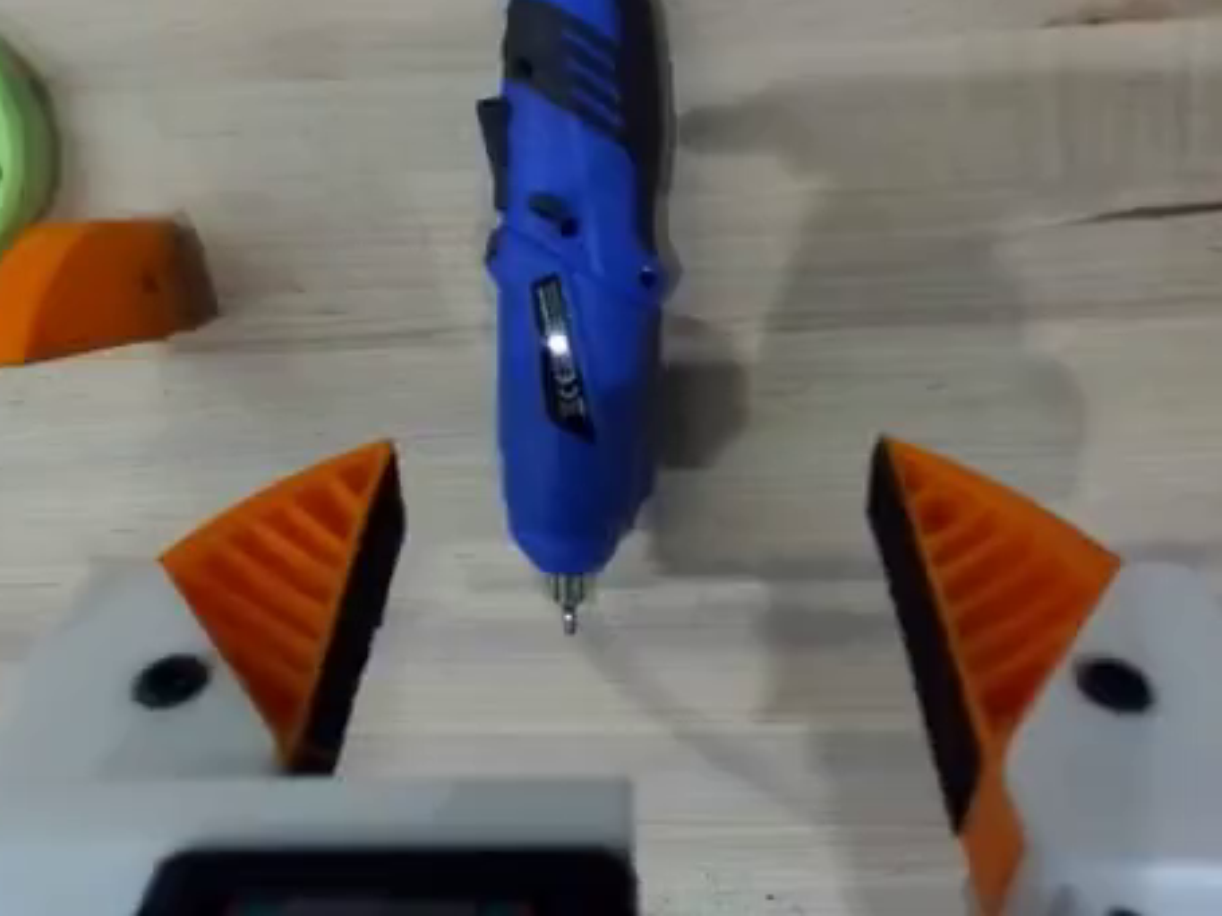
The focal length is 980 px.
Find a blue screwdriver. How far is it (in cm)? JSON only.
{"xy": [570, 299], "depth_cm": 29.2}
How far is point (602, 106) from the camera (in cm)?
28.7
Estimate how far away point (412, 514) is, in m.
0.36
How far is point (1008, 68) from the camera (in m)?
0.31
